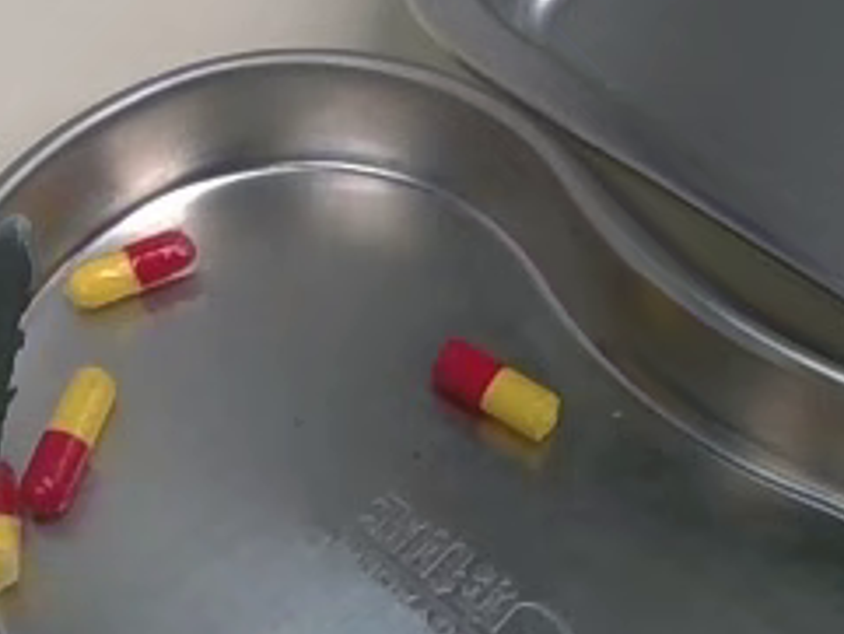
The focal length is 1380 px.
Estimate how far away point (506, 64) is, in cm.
22.7
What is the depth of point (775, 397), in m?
0.190
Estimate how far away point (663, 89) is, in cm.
25.0
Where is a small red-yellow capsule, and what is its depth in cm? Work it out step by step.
Position in the image: (159, 257)
Opposite edges: (67, 290), (194, 248)
Apparent size = √((194 − 67)² + (290 − 248)²) = 134 px
Actual size ≈ 2.1 cm
Depth = focal length × actual size ÷ apparent size = 1380 × 2.1 ÷ 134 = 21.6 cm
